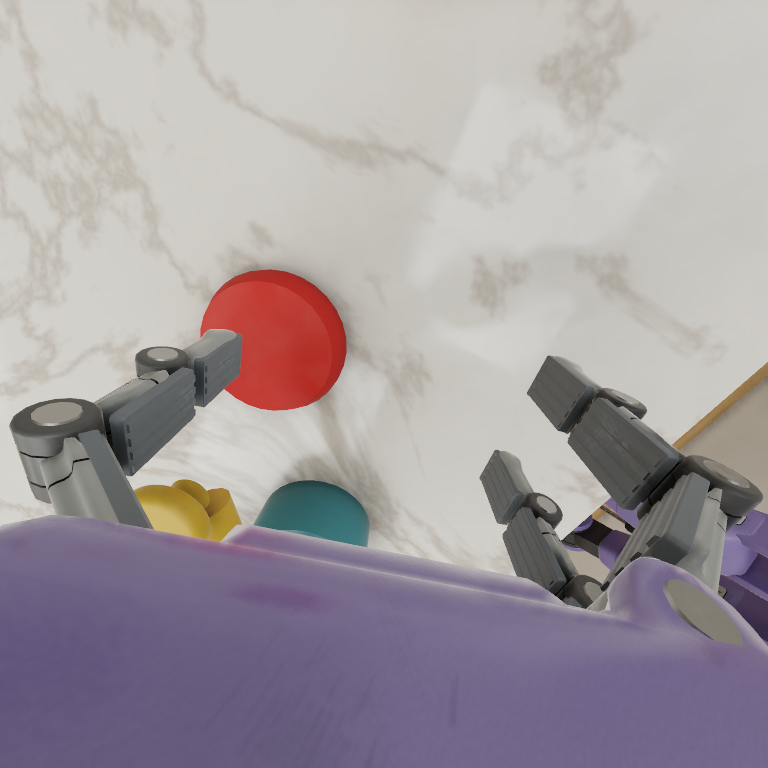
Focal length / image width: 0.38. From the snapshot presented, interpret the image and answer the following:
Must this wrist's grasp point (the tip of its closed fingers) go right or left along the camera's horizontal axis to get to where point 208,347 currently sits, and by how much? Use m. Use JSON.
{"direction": "left", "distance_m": 0.064}

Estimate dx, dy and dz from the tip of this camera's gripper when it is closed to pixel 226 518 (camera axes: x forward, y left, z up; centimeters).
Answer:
(0.2, 7.3, -6.1)

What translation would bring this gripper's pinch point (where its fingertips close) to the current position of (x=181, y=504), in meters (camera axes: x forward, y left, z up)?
(-0.028, 0.076, -0.043)

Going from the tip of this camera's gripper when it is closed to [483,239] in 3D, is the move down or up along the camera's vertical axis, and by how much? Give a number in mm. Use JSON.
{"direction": "up", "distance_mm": 92}

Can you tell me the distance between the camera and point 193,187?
195 mm

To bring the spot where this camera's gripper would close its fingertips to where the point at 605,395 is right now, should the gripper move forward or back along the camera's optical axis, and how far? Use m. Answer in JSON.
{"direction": "back", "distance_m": 0.040}

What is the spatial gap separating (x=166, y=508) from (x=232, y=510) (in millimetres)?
40

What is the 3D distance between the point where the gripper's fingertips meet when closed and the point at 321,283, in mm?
103

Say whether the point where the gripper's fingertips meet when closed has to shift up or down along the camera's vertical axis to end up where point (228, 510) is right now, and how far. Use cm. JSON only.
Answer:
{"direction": "down", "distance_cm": 5.7}

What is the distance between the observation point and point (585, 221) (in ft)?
0.619

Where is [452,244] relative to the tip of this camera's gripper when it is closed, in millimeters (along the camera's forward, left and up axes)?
(51, -44, 90)

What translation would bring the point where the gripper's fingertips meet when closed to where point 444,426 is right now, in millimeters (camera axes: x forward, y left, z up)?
(99, -48, -30)

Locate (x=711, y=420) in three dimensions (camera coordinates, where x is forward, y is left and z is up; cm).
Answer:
(121.4, -126.0, -14.0)

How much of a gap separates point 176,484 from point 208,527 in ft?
0.086

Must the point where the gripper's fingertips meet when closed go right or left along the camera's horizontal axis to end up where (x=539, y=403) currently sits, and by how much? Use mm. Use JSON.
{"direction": "right", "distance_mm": 67}

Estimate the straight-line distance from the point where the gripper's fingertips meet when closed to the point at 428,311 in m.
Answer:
0.090

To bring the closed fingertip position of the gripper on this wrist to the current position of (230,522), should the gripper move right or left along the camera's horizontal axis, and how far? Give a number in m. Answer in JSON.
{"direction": "left", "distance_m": 0.072}

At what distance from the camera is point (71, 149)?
0.626ft

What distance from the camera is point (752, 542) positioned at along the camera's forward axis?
484 millimetres

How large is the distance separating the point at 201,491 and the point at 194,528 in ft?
0.069
